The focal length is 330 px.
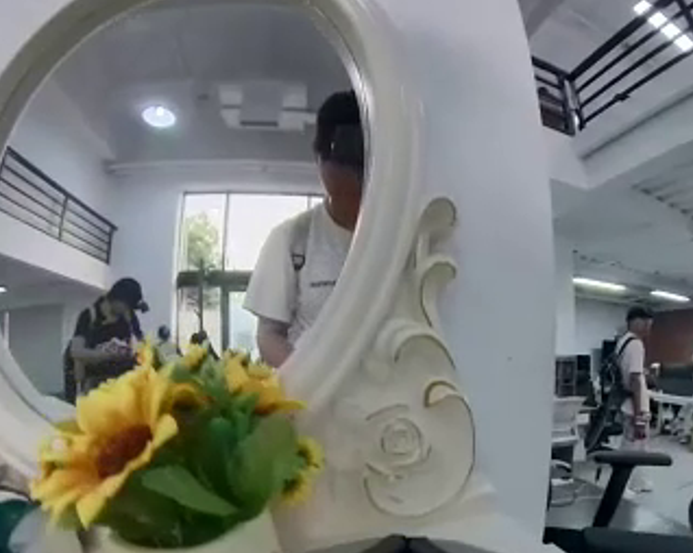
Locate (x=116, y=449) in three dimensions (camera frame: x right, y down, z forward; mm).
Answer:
(-121, 78, 138)

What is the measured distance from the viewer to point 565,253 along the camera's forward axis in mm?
3669

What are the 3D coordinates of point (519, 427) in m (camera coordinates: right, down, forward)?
(0.206, 0.172, 0.326)

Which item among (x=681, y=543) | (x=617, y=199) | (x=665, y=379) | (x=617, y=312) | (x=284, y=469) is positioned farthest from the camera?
(x=617, y=312)

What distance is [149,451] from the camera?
0.12 m

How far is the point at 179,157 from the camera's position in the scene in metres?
3.17

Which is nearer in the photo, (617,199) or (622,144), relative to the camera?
(622,144)

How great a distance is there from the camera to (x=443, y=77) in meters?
0.41

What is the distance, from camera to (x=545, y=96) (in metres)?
2.64

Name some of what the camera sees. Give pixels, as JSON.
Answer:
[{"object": "oval mirror", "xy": [166, 194]}]

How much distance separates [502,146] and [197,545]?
0.50m

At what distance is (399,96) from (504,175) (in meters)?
0.16

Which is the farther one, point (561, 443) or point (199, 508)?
point (561, 443)

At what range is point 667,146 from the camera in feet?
5.30

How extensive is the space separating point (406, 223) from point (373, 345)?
113 mm

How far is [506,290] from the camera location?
36.3cm

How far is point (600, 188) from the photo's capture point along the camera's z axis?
2.28m

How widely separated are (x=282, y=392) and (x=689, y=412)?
555.8 centimetres
